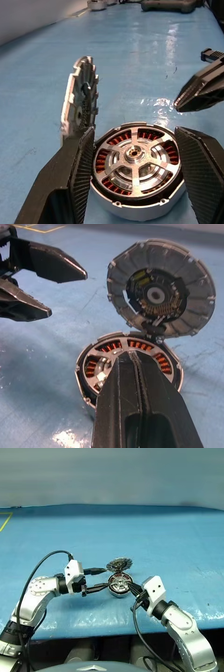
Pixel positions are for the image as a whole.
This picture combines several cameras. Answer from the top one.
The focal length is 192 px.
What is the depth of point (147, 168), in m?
0.170
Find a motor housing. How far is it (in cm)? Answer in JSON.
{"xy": [133, 203], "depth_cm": 14.8}
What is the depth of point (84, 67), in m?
0.135
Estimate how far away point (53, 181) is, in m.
0.065
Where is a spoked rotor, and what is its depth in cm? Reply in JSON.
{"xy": [134, 157], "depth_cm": 17.9}
